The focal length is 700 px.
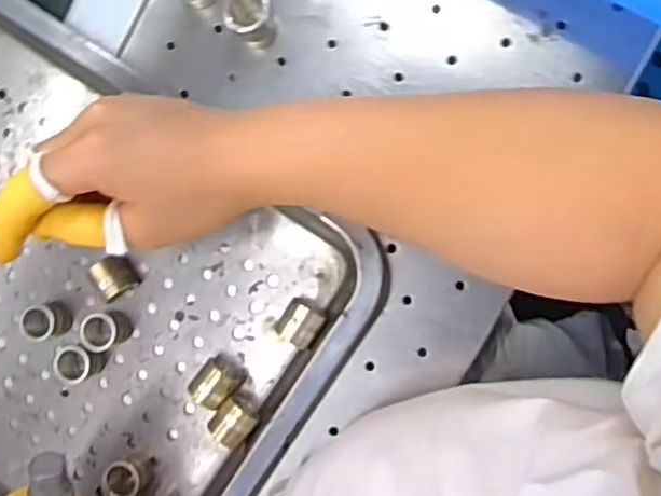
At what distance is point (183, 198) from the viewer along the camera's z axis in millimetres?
299

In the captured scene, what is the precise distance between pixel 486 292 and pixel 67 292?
22.8cm

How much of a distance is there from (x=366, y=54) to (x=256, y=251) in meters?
0.119

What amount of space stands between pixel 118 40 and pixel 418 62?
0.165 meters

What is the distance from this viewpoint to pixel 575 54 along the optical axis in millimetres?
359

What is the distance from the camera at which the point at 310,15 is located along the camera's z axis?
371 mm

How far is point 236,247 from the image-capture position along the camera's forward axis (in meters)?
0.371

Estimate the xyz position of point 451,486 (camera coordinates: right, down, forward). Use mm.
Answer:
(44, 87, 257)

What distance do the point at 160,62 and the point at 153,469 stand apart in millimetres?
222

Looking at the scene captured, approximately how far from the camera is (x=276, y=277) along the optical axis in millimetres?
370

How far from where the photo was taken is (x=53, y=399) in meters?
0.383

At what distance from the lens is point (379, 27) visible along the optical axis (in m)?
0.366

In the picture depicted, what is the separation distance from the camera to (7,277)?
15.24 inches

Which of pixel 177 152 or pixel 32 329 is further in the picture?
pixel 32 329

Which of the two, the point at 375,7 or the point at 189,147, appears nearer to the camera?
the point at 189,147

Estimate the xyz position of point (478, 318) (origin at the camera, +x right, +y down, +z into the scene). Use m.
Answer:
(0.075, 0.036, 0.363)

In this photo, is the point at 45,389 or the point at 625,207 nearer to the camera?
the point at 625,207

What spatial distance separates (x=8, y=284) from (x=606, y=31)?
1.136 feet

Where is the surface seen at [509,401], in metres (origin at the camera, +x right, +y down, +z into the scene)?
(0.074, 0.064, 0.294)

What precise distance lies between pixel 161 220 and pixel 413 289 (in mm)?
138

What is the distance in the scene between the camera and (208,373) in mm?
354
